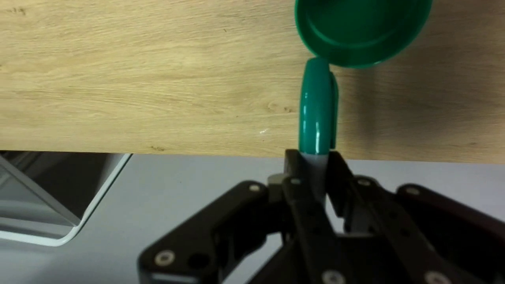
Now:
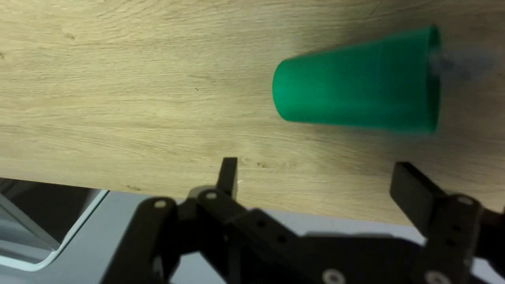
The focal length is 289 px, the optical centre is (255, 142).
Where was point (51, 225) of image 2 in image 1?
[70, 200]
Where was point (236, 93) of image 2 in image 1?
[265, 31]
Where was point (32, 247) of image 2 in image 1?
[53, 224]
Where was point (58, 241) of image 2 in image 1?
[78, 215]
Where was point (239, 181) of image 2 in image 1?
[265, 131]
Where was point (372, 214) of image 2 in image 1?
[398, 153]
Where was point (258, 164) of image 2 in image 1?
[285, 109]
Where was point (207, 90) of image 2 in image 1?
[236, 30]
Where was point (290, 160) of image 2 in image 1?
hidden
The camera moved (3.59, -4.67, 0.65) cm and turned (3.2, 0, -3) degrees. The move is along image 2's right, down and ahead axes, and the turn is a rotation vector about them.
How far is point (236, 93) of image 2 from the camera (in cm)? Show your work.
Same point in image 1: (265, 31)
Lens distortion: small
With the camera's turn undone = (265, 31) rotated by (-3.2, 0, 3) degrees = (270, 50)
Shift in y = 50 - 93 = -43 px
Pixels from centre = 50 - 142 = -92 px
Depth = (focal length × move down - pixels from centre × move ahead) / shift = (289 × (-4.67) - (-92) × 0.65) / (-43) = (-1349.63 - (-59.8)) / (-43) = -1289.83 / (-43) = 30.0 cm
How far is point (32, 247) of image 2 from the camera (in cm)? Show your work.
Same point in image 1: (53, 224)
Lens distortion: small
With the camera's turn undone = (53, 224) rotated by (-3.2, 0, 3) degrees = (45, 231)
Shift in y = 231 - 247 = -16 px
Pixels from centre = 231 - 142 = 89 px
Depth = (focal length × move down - pixels from centre × move ahead) / shift = (289 × (-4.67) - 89 × 0.65) / (-16) = (-1349.63 - 57.85) / (-16) = -1407.48 / (-16) = 88.0 cm
